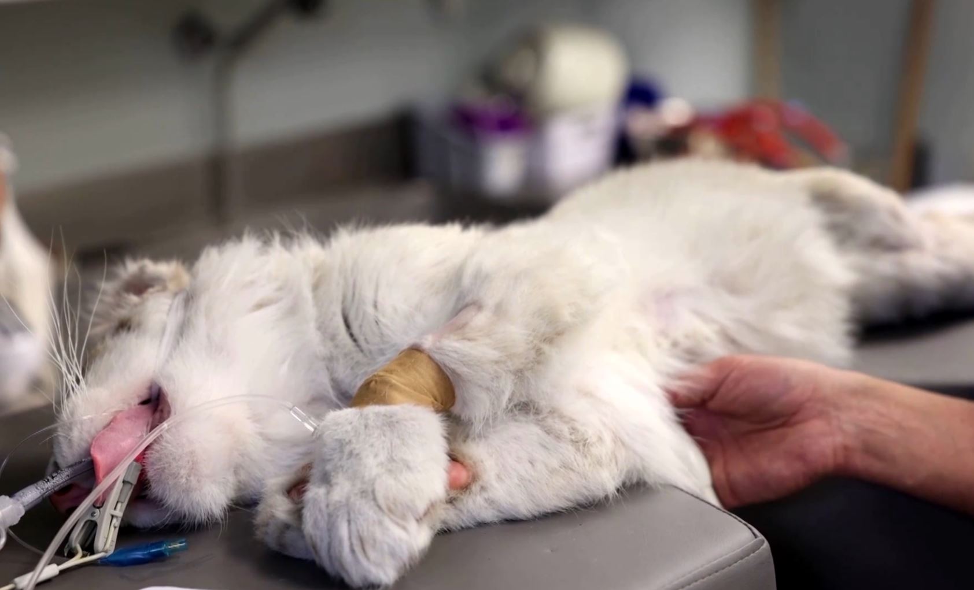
The tan bandage on leg is how far from the camera?
From the viewpoint of this photo, the tan bandage on leg is 80.7 centimeters away.
Compute the depth of the point at 192,305 in camera coordinates.
From where the picture was taken, the point at 192,305 is about 90.9 centimeters away.
Which is farther out, the point at 540,332 or the point at 711,218?
Measured from the camera, the farther of the point at 540,332 and the point at 711,218 is the point at 711,218.
Could you work out the distance between the point at 588,414 and the point at 540,332?
A straight line from the point at 588,414 to the point at 540,332 would be 6.1 centimeters long.
